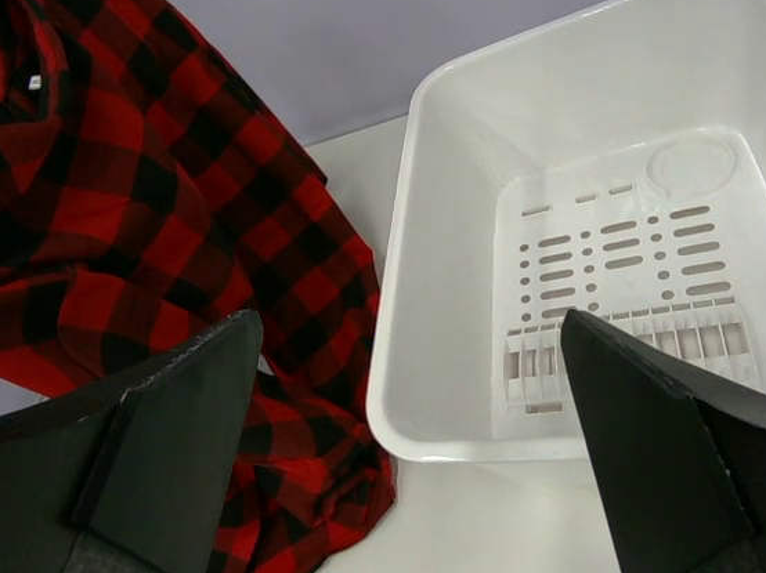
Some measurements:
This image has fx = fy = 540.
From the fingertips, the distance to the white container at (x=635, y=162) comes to 42.6 centimetres.
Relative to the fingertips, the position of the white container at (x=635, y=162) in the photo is higher.
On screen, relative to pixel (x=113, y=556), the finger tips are higher.
